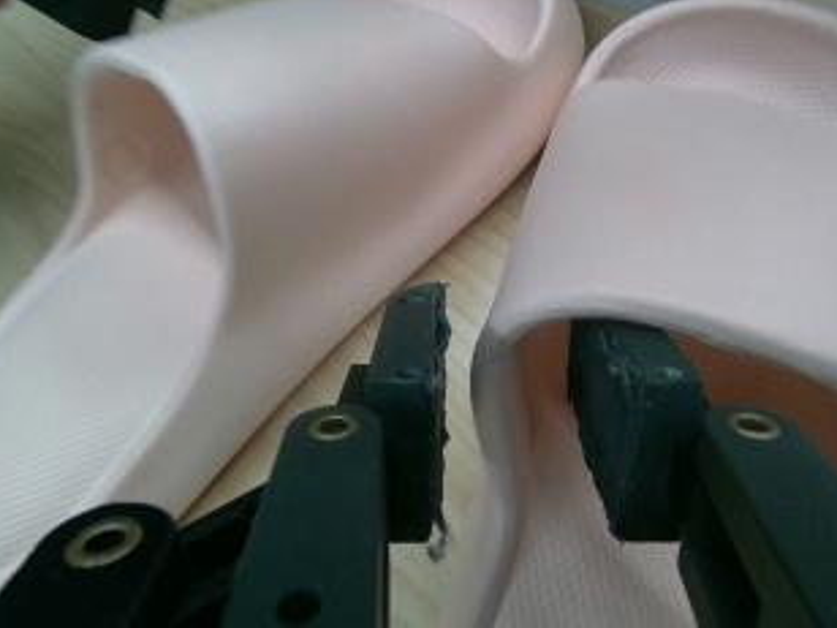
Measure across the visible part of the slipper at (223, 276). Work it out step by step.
Physical span: about 9.7 cm
Edges: (76, 128), (312, 365)
Apparent span = sqrt((312 - 76)^2 + (365 - 128)^2) = 334 px
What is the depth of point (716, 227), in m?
0.089
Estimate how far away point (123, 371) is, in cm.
16.9
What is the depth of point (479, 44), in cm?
15.9
